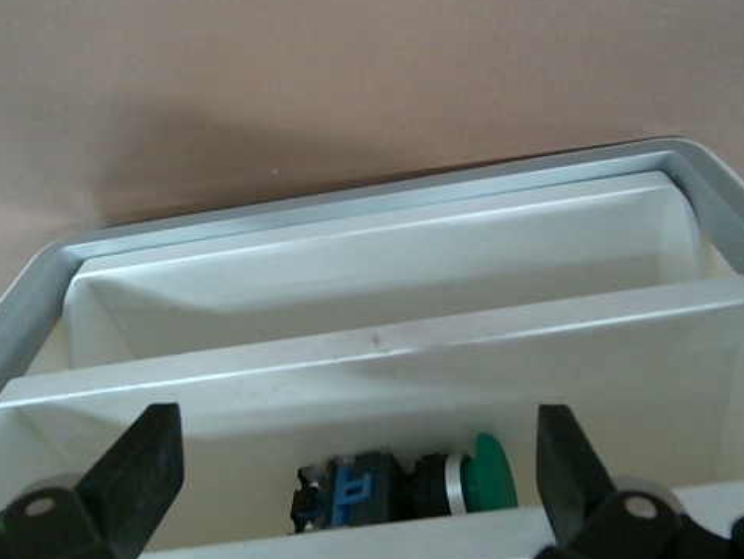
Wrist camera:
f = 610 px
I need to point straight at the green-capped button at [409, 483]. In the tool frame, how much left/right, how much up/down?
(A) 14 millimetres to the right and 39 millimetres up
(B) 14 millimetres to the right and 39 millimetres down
(B)
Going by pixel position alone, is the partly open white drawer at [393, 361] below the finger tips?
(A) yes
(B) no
(B)
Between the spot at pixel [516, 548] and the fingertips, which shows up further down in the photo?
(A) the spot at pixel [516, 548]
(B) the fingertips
(A)
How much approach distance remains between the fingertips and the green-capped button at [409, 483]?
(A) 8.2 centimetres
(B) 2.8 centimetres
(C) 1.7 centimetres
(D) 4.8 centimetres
(D)
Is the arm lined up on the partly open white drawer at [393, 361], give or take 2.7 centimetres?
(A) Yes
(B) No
(A)
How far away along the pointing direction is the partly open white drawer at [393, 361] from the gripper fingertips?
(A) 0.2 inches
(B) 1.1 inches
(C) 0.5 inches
(B)
